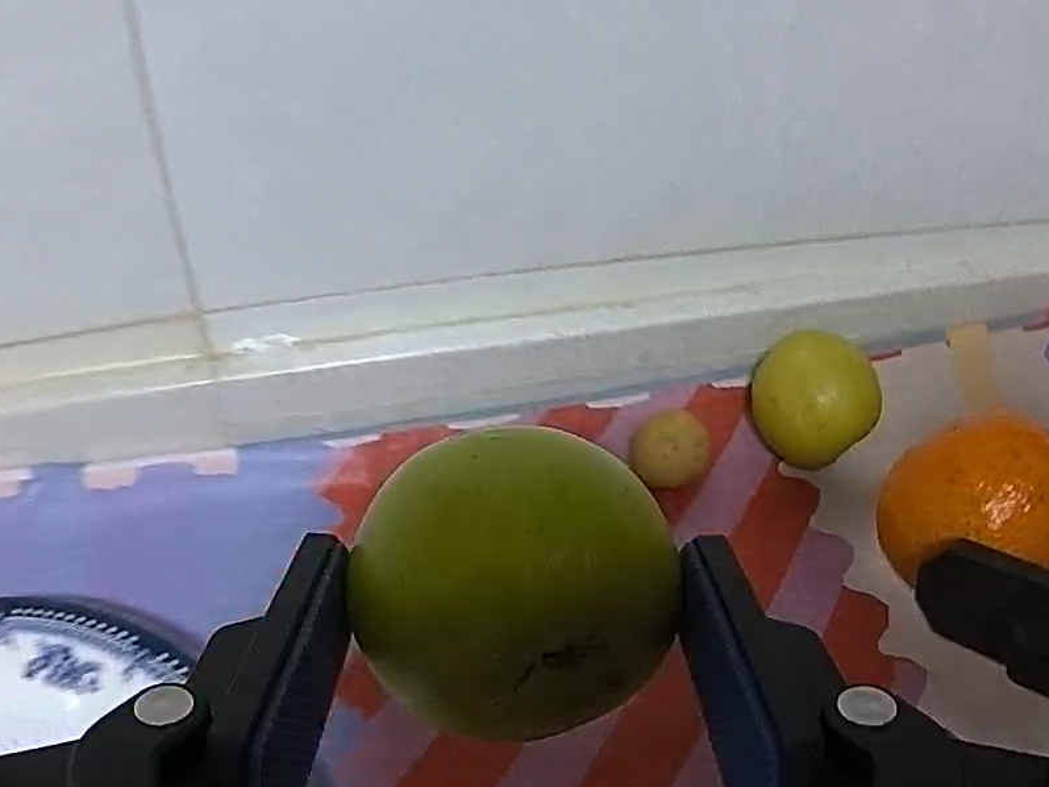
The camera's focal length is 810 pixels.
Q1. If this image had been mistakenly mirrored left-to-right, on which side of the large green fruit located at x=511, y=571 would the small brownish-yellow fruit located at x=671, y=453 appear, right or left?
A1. left

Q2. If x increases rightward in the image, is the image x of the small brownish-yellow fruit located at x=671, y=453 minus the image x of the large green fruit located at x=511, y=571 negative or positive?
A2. positive

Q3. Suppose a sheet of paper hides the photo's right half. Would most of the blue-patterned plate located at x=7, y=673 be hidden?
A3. no

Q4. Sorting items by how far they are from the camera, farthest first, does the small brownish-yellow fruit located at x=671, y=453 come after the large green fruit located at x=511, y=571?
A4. no

